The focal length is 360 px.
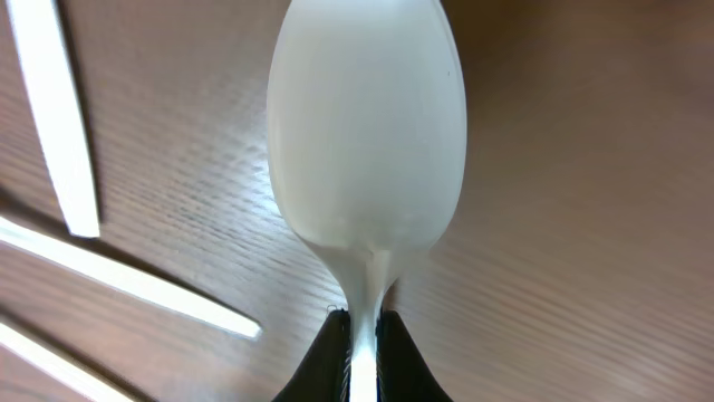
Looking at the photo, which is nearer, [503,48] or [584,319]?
[503,48]

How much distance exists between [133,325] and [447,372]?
0.455 feet

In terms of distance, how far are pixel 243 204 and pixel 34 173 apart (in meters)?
0.072

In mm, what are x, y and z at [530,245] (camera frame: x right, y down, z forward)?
(60, 15, 128)

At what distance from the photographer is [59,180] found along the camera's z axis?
12.3cm

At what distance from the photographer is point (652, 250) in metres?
0.127

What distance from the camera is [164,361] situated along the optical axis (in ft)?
0.539

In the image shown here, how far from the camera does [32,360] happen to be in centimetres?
16.7

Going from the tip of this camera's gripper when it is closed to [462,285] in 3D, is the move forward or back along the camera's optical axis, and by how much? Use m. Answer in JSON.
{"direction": "forward", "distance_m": 0.042}

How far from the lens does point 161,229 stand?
0.131 meters

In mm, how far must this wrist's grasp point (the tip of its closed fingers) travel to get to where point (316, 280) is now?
47

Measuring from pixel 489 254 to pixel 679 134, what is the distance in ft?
0.220

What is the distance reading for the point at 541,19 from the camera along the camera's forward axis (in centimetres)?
9.5

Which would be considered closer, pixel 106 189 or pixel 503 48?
pixel 503 48

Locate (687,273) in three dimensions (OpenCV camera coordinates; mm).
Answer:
(120, 26, 131)

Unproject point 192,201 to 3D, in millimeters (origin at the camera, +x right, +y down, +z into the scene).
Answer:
(-58, 0, 125)

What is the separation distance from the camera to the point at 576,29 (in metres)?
0.096

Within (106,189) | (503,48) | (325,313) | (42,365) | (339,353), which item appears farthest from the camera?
(42,365)

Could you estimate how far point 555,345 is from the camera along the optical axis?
15.0 centimetres

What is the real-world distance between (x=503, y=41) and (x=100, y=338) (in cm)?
19.6

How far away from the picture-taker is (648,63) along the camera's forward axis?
0.325ft

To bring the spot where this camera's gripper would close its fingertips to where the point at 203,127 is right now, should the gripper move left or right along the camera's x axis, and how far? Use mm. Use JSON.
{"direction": "left", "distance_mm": 48}

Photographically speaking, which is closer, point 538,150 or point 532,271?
point 538,150

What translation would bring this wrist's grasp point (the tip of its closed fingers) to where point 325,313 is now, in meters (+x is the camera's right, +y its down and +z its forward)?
(-0.013, 0.011, 0.051)

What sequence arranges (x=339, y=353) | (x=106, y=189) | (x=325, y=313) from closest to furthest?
(x=339, y=353)
(x=106, y=189)
(x=325, y=313)

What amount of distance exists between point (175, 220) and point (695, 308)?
0.198 metres

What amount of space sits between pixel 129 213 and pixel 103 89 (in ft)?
0.142
